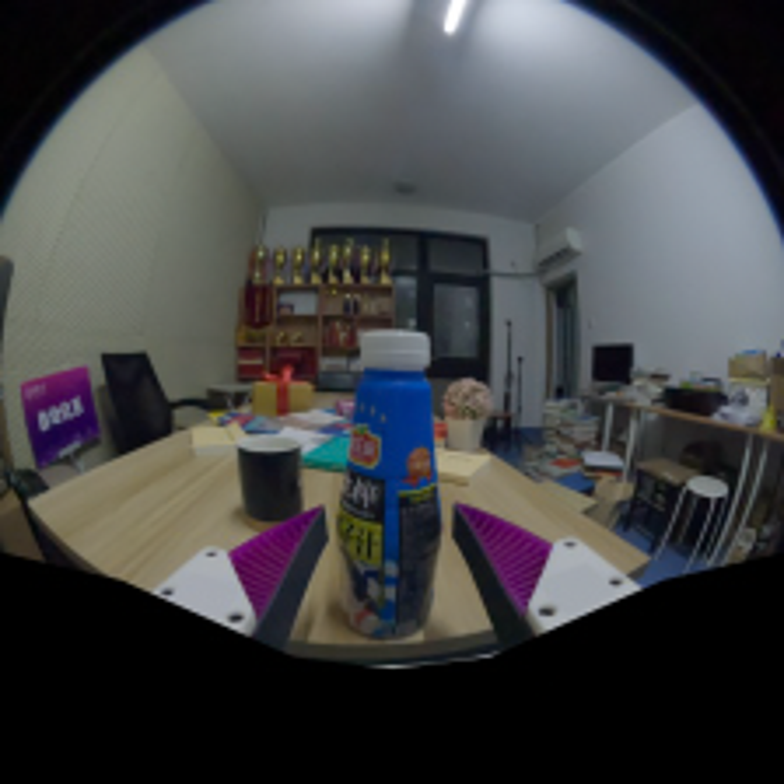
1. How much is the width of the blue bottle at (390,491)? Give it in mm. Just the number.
47
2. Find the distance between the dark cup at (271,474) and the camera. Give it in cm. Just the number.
30.6
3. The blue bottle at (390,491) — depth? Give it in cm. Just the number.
15.2
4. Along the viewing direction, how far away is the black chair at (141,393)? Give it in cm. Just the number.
130.7
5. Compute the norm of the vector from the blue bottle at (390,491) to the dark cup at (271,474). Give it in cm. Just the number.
20.6
